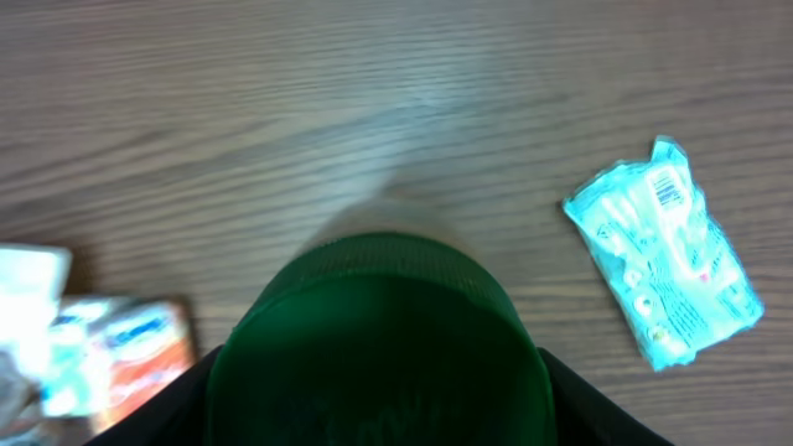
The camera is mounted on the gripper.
The longest measurement of the mint-green packet is around 0.12 m.
The real-world width of the mint-green packet is close to 0.07 m.
